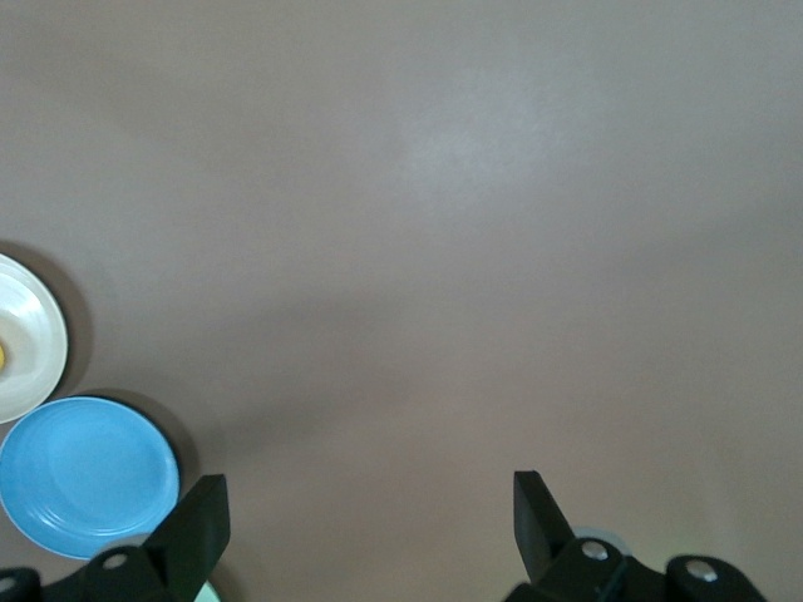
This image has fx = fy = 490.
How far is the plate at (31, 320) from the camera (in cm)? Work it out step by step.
Real span ≈ 14.4 cm
Edges: (33, 275), (33, 408)
Apparent span = 408 − 275 = 133 px
Depth = focal length × real span / apparent span = 490 × 14.4 / 133 = 53.1 cm
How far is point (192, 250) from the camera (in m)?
0.525
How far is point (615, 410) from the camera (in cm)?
58.2
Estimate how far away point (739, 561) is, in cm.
62.5
